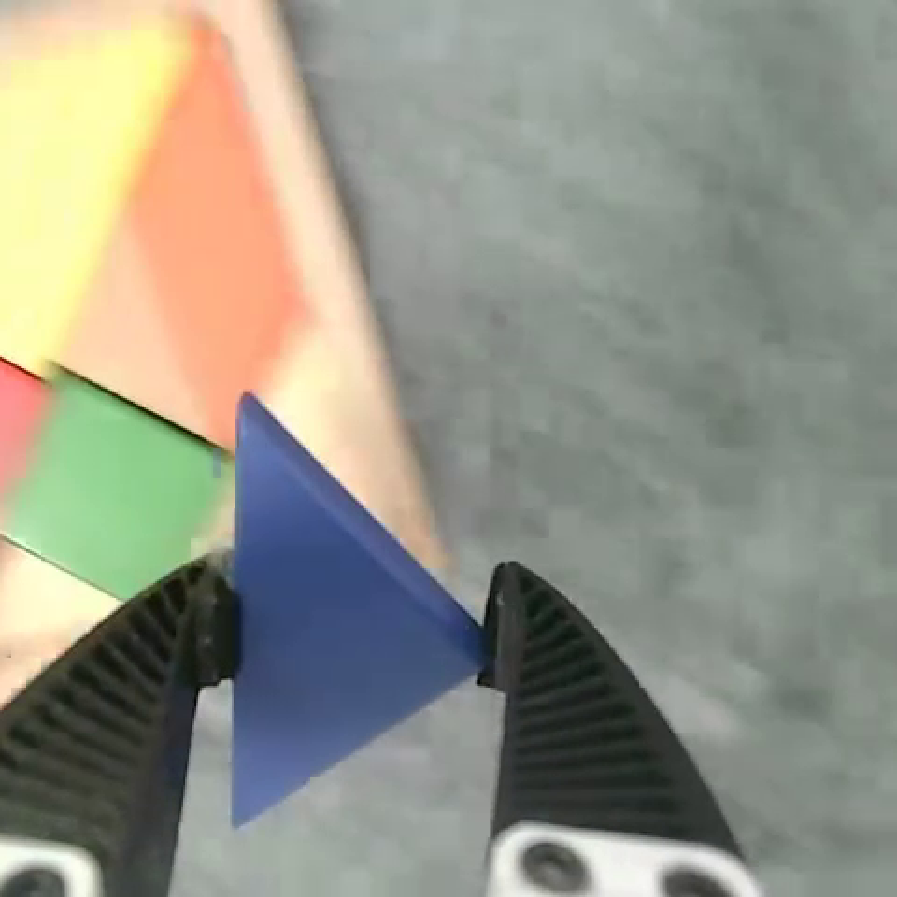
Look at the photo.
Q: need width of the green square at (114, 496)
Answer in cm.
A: 3.5 cm.
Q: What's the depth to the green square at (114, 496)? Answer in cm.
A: 16.5 cm.
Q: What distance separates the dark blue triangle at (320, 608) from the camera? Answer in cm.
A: 12.1 cm.
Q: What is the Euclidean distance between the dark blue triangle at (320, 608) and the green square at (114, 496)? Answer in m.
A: 0.061 m.
